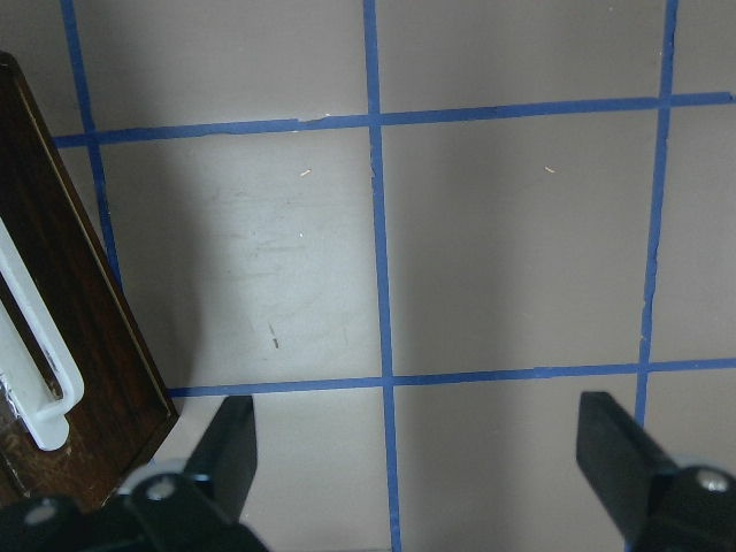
Q: Should the jaws be shifted right to match up with the handle @ [29, 396]?
A: no
Q: fingertips to the handle @ [29, 396], forward component along the gripper's axis only? Measure in mm. Digits only.
A: 155
